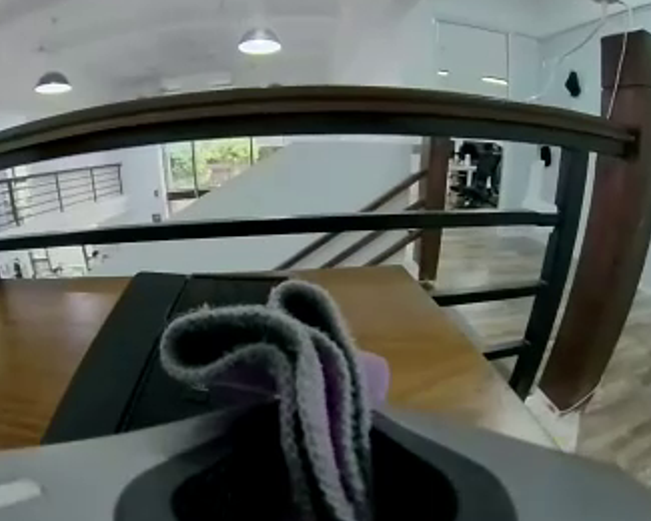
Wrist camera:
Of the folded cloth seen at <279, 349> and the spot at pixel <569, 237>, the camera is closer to the folded cloth seen at <279, 349>.
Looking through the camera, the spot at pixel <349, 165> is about 216 centimeters away.
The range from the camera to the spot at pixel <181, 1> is 350 centimeters.
